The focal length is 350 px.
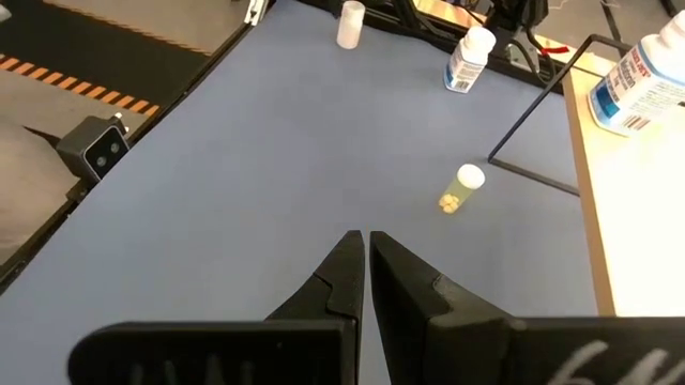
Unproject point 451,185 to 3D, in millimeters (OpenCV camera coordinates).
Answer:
(117, -3, 368)

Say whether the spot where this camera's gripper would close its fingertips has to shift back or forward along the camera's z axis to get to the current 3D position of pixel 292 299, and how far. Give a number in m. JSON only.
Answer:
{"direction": "back", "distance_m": 0.045}

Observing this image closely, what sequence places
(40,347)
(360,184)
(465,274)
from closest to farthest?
(40,347) → (465,274) → (360,184)

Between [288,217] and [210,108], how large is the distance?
169 millimetres

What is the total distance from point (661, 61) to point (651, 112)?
41 millimetres

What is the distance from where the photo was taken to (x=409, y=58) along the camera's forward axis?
0.549 m

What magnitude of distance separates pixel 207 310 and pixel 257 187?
0.128 meters

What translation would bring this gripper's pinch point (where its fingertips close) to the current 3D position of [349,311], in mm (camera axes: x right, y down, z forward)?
(-9, 3, -48)

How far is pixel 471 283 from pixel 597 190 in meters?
0.147

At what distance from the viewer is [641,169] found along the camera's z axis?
0.264 m

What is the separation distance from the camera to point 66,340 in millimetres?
251

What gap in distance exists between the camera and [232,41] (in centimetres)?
49.0

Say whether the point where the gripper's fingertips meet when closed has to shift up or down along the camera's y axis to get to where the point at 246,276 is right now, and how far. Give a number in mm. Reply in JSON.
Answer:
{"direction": "down", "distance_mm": 58}

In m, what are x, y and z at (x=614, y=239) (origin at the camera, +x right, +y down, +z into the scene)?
(0.174, 0.032, 0.218)

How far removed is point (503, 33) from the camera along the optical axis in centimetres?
55.2

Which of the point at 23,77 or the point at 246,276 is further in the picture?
the point at 23,77

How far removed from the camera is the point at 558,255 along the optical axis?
386 mm

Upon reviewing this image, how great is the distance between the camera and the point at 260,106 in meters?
0.426

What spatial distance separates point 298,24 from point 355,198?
328mm

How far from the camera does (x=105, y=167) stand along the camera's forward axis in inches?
12.54

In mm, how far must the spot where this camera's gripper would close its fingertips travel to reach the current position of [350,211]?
256

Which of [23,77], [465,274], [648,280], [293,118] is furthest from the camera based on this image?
[23,77]

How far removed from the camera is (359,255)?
87 mm

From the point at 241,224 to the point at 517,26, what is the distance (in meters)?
0.508

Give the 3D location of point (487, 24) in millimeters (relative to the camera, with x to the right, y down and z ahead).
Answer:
(239, -267, 560)

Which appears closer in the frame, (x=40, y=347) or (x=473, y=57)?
(x=40, y=347)
